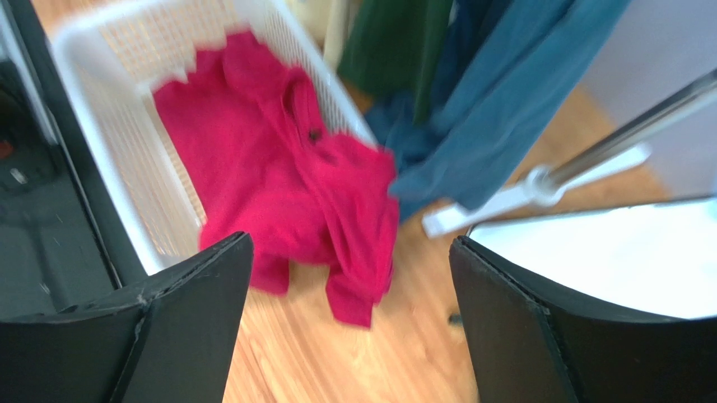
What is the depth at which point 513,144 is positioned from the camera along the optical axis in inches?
10.29

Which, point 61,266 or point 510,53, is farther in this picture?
point 61,266

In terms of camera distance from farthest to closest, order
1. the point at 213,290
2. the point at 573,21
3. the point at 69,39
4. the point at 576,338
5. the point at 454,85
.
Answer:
the point at 69,39, the point at 454,85, the point at 573,21, the point at 213,290, the point at 576,338

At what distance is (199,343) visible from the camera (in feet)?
0.32

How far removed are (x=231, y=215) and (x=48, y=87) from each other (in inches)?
14.42

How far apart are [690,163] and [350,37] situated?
1.659 ft

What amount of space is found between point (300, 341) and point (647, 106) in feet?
1.92

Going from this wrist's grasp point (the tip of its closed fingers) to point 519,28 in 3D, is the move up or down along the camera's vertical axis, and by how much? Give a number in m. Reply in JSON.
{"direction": "up", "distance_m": 0.143}

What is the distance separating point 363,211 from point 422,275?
0.523 ft

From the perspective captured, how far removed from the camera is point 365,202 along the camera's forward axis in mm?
364

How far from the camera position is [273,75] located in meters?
0.47

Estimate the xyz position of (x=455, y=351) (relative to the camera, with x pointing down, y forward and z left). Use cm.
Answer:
(18.9, 44.7, -12.7)

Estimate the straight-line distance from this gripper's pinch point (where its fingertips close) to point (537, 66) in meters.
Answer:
0.16

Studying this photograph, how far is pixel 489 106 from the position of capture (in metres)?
0.24

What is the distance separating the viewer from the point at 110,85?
1.513ft

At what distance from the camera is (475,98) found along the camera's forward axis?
31.4cm

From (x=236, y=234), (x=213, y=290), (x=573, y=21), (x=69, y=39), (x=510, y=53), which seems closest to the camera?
(x=213, y=290)

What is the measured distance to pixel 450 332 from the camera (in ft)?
1.49

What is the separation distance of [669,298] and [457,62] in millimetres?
312

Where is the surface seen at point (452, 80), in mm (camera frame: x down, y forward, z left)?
(-117, 352, -96)

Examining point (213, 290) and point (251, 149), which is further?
point (251, 149)

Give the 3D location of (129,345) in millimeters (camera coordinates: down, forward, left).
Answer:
(27, 67, 42)

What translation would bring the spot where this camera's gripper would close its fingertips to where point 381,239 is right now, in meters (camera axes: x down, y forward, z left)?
(0.024, 0.223, -0.029)

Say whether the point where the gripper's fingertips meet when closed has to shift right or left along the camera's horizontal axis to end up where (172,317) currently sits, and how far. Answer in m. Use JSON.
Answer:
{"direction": "left", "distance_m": 0.042}

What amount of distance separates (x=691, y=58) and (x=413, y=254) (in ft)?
1.41

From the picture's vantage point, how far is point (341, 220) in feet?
1.19

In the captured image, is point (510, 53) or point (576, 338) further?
point (510, 53)
